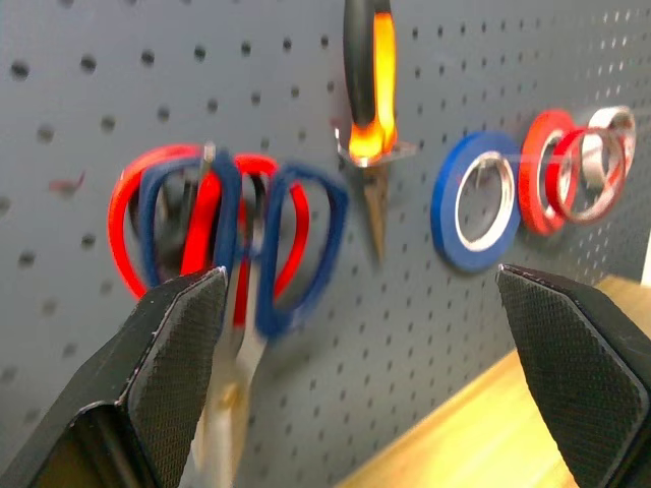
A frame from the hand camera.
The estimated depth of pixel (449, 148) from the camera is 28.7 centimetres.
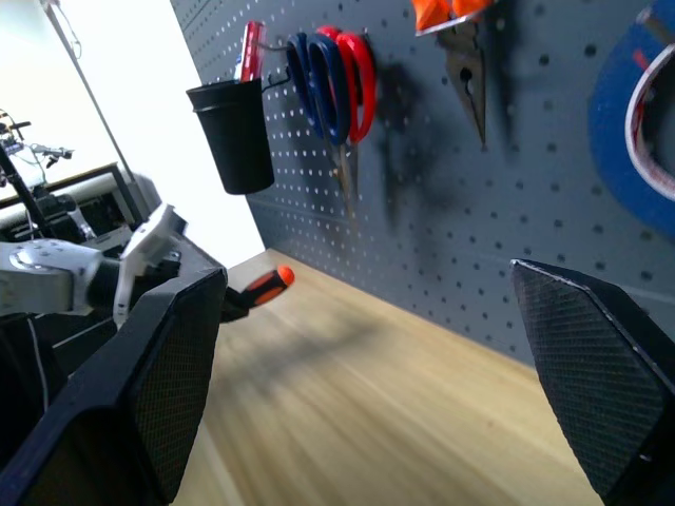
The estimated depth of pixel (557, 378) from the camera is 8.4 centimetres.
